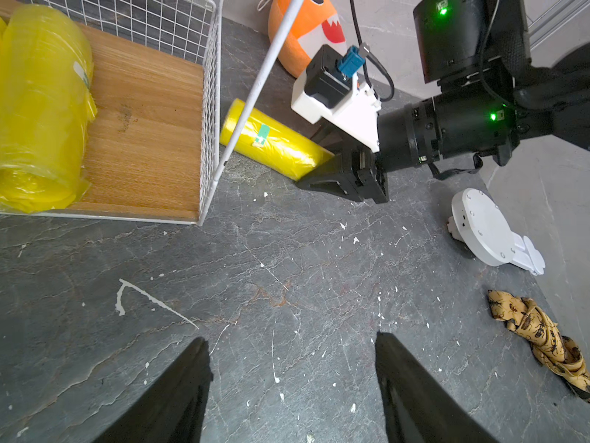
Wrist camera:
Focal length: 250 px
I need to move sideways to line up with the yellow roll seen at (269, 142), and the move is 0.03 meters to the left.
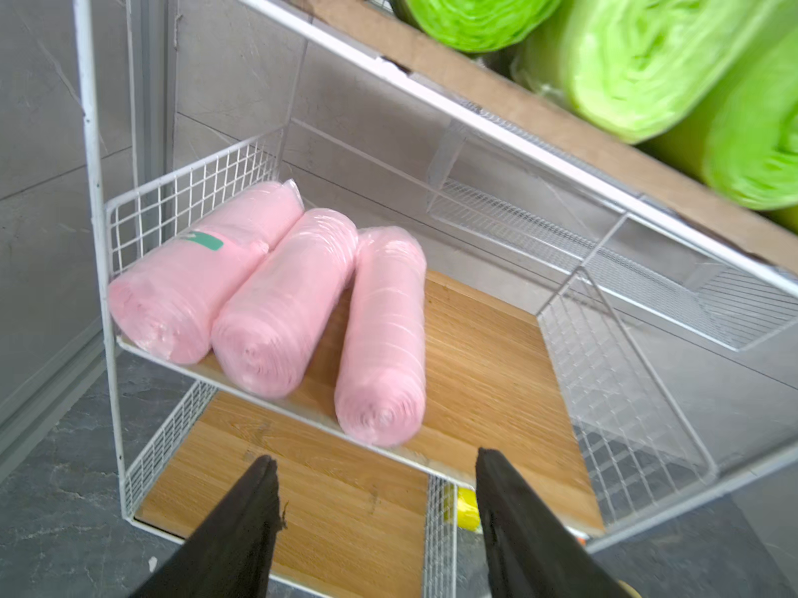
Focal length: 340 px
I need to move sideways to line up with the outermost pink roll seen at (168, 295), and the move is 0.10 meters to the left.
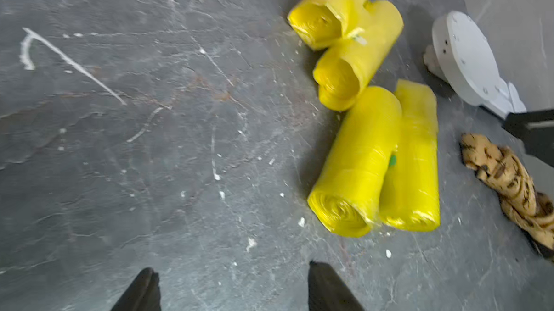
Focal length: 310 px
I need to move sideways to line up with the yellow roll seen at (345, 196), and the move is 0.08 meters to the right.
